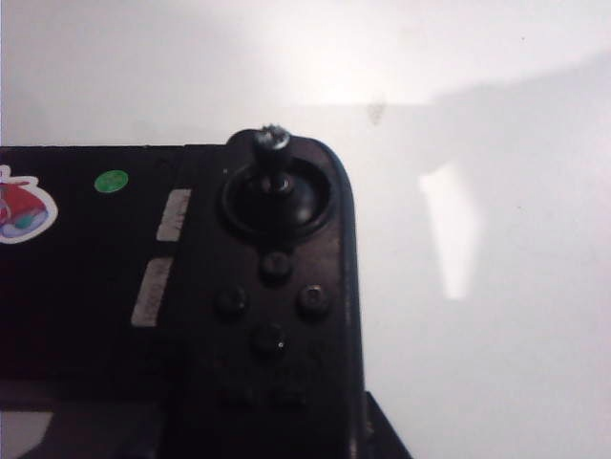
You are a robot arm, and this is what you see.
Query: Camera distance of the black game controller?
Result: 9.2 centimetres
